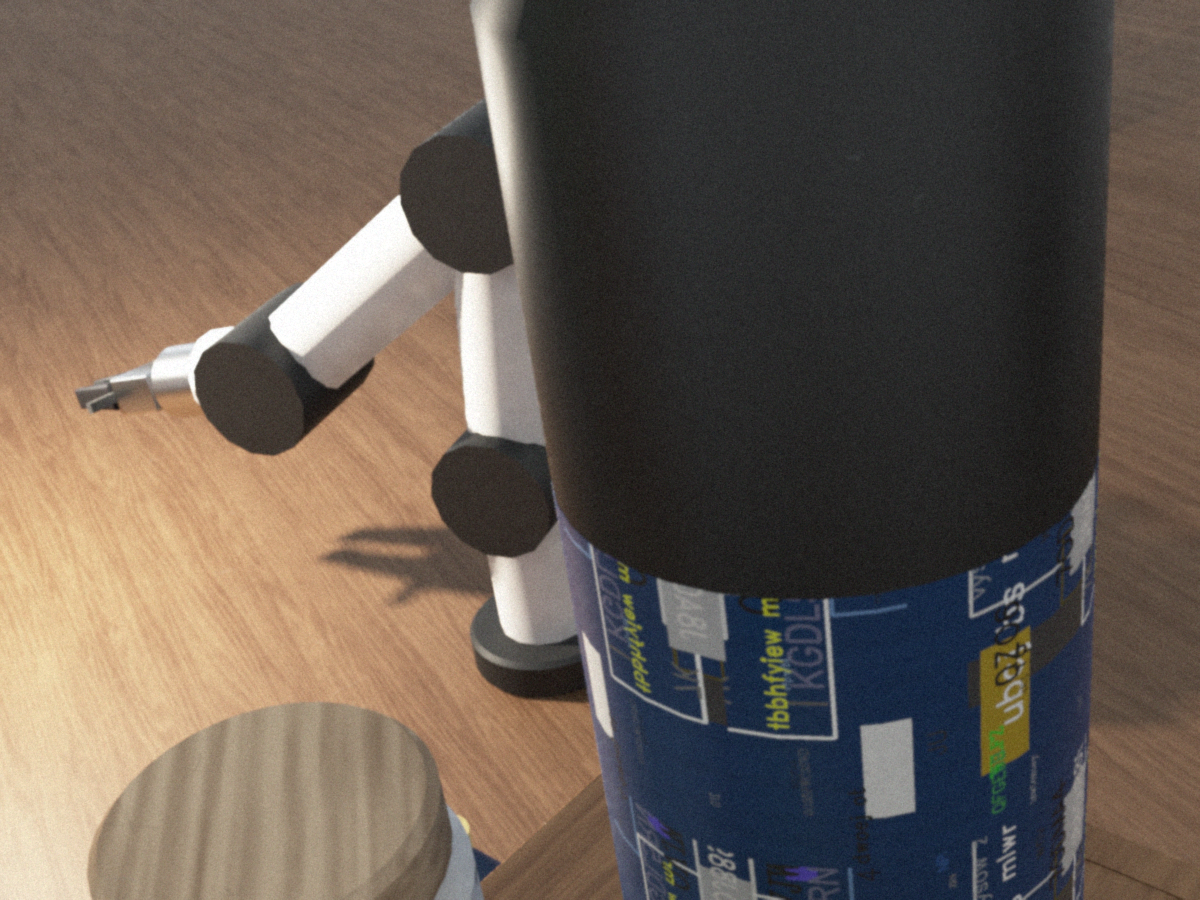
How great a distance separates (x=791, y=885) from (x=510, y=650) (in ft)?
3.28

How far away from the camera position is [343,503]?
1.54 metres

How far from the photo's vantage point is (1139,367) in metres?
1.57

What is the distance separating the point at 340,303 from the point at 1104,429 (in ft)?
2.54

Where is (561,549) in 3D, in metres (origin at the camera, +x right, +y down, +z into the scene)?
(-0.030, 0.079, 1.195)

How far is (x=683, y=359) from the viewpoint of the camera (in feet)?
0.65

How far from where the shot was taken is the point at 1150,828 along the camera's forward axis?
3.346ft

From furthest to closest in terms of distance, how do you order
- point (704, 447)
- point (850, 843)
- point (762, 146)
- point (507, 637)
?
point (507, 637) → point (850, 843) → point (704, 447) → point (762, 146)

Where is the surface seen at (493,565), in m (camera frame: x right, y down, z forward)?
(-0.085, 0.093, 1.213)

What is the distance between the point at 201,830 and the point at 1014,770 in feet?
0.42

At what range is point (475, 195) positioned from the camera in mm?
1013

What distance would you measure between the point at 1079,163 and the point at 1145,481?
1267mm

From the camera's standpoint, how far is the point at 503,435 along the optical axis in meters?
1.13

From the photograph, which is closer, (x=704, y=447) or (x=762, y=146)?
(x=762, y=146)

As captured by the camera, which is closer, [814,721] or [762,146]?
[762,146]

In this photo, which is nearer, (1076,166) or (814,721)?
(1076,166)

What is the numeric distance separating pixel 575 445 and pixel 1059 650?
81 millimetres

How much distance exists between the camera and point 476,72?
9.517 ft

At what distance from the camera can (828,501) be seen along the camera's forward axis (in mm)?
203

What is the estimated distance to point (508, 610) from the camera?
1227 mm

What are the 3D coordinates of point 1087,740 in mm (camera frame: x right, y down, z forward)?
(84, 50, 260)

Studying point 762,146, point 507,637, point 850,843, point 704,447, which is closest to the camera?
point 762,146

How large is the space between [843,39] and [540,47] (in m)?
0.04
